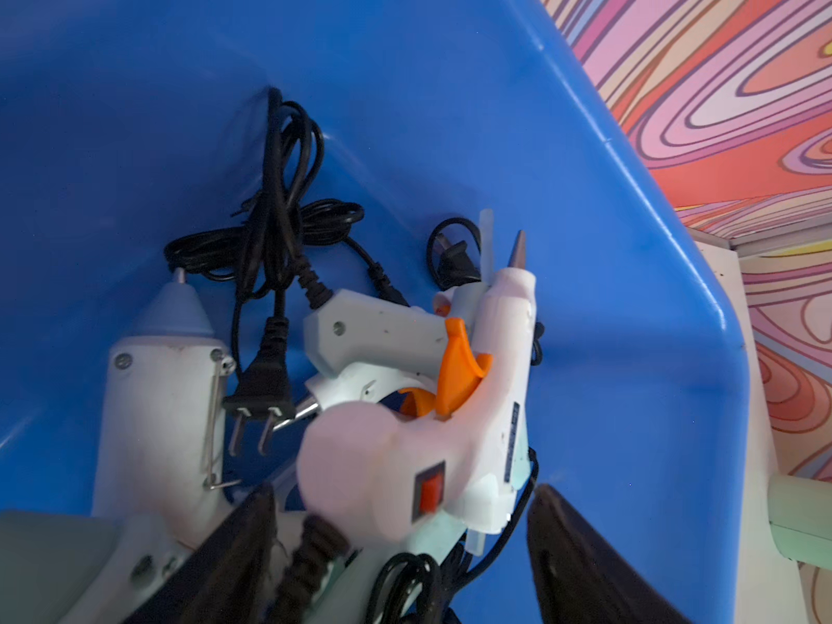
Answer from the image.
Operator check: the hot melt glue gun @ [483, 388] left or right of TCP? Right
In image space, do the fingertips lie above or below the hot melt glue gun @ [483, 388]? Below
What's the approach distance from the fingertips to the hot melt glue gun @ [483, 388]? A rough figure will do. 0.04 meters
